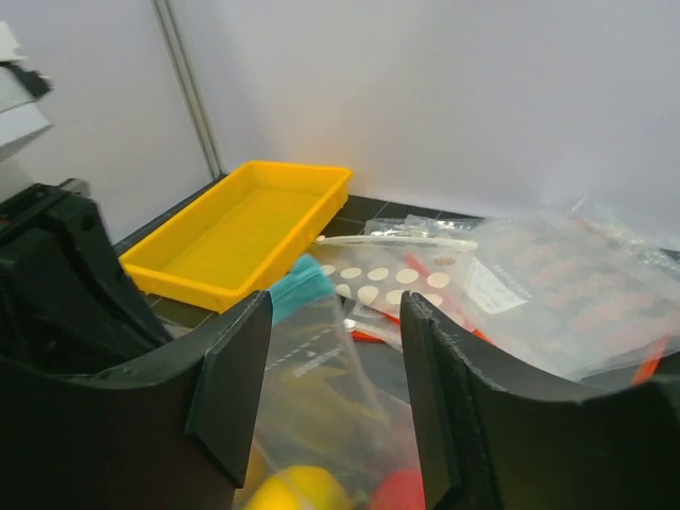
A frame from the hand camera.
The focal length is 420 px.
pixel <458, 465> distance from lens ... 73 mm.
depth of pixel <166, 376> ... 70 mm.
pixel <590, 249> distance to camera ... 574 mm.
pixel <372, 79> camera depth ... 694 mm.
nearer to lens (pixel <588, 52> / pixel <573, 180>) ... Pixel <588, 52>.
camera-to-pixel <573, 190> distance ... 632 mm.
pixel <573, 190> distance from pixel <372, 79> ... 366 mm.
